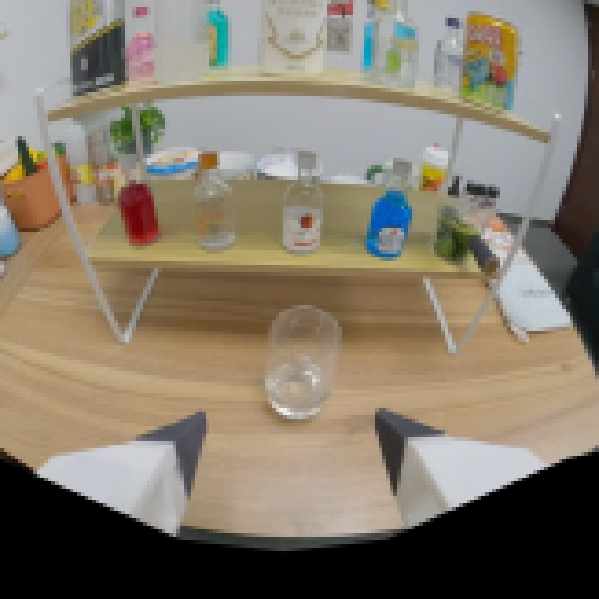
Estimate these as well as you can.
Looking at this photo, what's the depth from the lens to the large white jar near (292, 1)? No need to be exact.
Depth: 15cm.
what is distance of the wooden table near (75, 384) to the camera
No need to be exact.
Somewhere near 35cm.
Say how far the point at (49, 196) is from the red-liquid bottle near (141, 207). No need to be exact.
Roughly 56cm.
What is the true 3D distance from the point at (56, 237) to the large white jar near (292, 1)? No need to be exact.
roughly 71cm
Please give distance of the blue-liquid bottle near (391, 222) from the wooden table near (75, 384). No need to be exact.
The distance is about 44cm.
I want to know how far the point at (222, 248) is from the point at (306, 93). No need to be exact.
Just about 17cm.
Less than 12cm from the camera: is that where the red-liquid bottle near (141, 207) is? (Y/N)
N
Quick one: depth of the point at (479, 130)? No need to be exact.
The camera is 180cm from the point at (479, 130).
